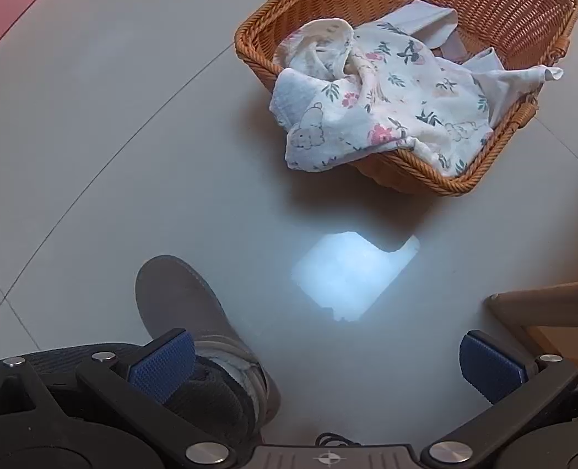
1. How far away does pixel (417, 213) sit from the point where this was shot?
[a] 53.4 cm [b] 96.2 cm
[a] 53.4 cm
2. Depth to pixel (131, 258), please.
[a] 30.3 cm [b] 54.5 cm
[b] 54.5 cm
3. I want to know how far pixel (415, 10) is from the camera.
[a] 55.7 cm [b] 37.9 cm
[a] 55.7 cm
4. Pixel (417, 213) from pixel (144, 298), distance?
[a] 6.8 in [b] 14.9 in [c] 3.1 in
[b] 14.9 in
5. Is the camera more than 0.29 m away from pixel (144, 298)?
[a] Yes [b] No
[a] Yes
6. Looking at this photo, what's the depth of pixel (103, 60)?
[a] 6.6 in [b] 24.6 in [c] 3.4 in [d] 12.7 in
[b] 24.6 in
